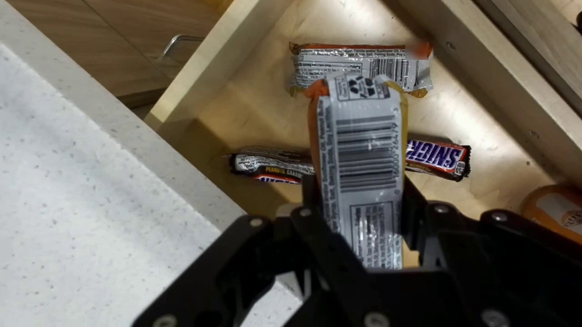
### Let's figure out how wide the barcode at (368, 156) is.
2.5 cm.

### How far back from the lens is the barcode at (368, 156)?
13.9 cm.

